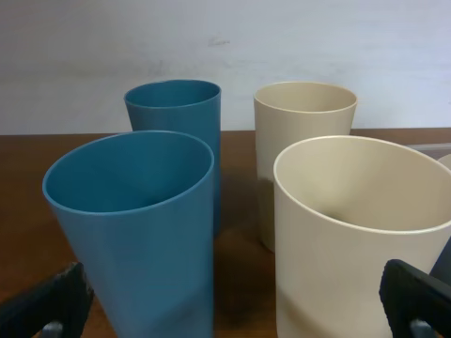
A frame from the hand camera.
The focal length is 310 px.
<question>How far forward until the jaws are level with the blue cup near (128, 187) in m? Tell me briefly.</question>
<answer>0.111 metres in the pointing direction.</answer>
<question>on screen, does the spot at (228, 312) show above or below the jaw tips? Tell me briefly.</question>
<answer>In the picture, the spot at (228, 312) is below the jaw tips.</answer>
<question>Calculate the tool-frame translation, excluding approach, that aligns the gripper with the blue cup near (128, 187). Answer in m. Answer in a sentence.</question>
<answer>Move the gripper 0.075 metres to the left and 0.030 metres down.</answer>
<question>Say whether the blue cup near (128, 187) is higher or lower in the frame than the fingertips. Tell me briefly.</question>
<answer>In the frame, the blue cup near (128, 187) appears higher than the fingertips.</answer>
